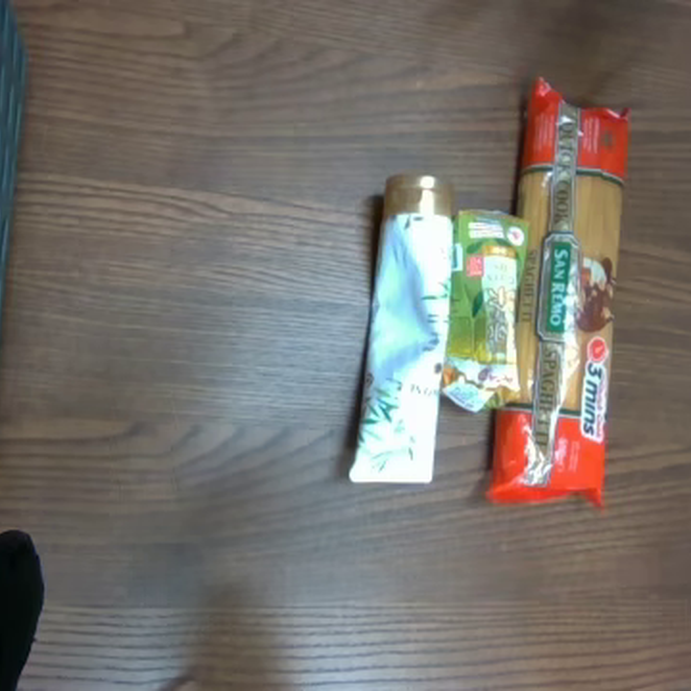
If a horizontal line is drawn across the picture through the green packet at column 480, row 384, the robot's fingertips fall below it.
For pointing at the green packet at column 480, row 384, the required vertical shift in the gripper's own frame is down.
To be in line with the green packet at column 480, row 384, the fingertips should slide 8.4 cm right.
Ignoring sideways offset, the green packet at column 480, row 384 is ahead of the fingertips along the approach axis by 30.2 cm.
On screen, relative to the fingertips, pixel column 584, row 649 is lower.
